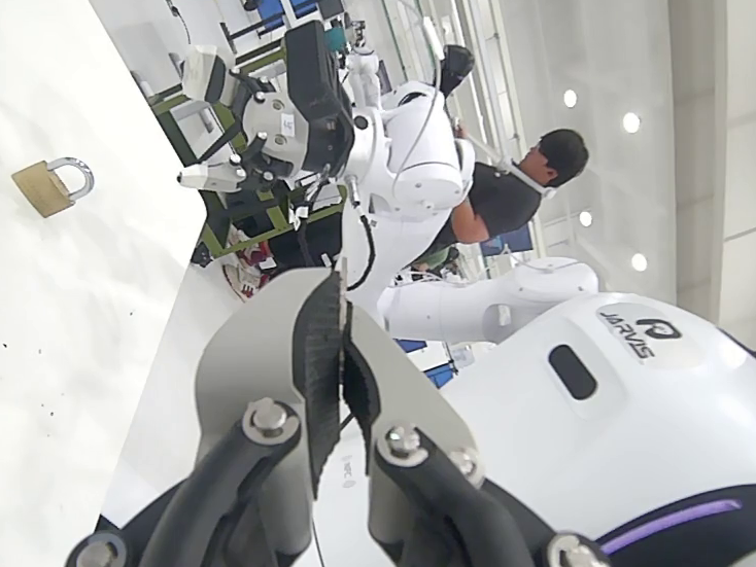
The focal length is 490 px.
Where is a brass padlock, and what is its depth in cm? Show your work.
Location: (43, 188)
Edges: (45, 162), (68, 207)
Apparent span = √((68 - 45)² + (207 - 162)²) = 51 px
Actual span ≈ 4.2 cm
Distance from the camera = focal length · actual span / apparent span = 490 · 4.2 / 51 = 40.4 cm
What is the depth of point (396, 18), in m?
5.426
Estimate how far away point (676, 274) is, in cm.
477.9
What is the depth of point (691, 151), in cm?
398.6
